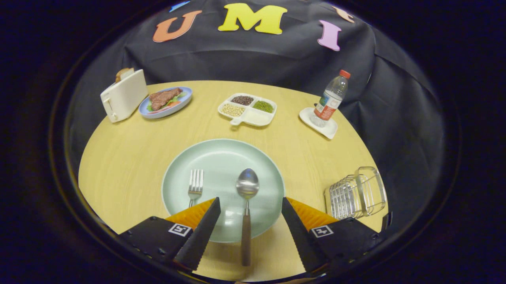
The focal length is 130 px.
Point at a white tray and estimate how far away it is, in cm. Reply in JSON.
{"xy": [248, 109], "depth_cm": 35.7}
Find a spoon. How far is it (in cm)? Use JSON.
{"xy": [246, 209], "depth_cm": 16.8}
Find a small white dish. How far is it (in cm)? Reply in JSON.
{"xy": [328, 129], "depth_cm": 37.6}
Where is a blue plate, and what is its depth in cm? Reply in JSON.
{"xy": [166, 103], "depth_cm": 30.4}
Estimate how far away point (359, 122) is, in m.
0.729
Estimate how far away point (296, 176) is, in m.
0.234
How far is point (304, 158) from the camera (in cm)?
27.5
